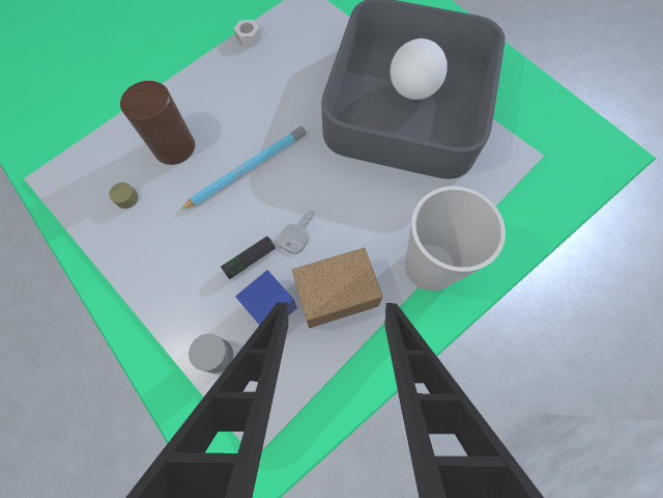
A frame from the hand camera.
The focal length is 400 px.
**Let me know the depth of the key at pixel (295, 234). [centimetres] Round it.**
38

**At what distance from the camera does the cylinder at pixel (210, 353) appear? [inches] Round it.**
12

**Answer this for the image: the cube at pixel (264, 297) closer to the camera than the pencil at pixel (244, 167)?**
Yes.

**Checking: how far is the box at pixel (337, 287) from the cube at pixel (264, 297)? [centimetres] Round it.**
6

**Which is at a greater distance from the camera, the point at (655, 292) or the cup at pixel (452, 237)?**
point at (655, 292)

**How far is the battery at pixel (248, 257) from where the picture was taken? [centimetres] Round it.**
36

